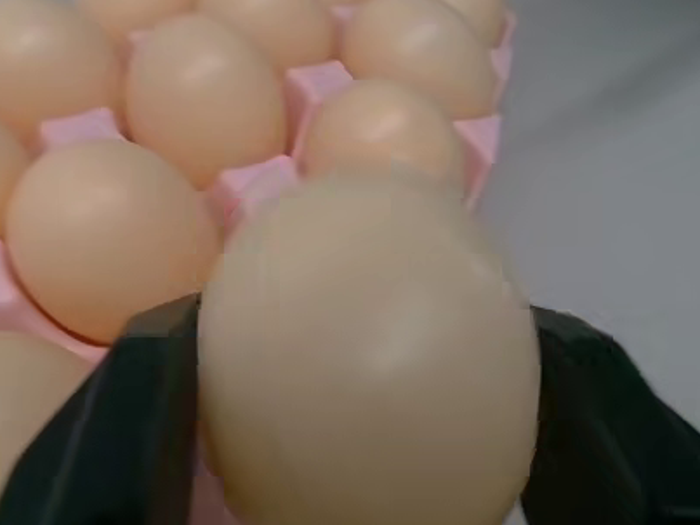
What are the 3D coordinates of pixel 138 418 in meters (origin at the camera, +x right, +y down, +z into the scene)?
(-0.022, 0.016, 0.069)

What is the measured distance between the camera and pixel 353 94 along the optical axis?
6.09 inches

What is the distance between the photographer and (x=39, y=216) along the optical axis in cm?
11.2

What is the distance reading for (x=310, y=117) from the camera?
0.16 meters

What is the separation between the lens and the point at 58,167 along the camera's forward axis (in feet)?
0.39

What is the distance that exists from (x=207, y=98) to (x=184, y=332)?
0.08 m

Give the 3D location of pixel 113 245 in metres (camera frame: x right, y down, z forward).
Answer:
(-0.041, -0.003, 0.116)

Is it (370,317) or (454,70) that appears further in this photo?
(454,70)

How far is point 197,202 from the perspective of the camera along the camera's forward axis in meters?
0.13

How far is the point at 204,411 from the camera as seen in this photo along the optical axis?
3.28 inches

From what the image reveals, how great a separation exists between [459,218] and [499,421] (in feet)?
0.08

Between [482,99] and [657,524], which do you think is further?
[482,99]

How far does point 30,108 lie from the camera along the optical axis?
151 mm

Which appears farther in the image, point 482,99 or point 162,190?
point 482,99

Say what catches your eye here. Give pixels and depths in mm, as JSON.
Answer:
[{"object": "egg", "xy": [367, 376], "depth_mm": 72}]

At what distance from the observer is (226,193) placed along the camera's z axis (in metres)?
0.14

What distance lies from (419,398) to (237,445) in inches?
0.86

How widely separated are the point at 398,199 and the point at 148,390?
0.04 metres
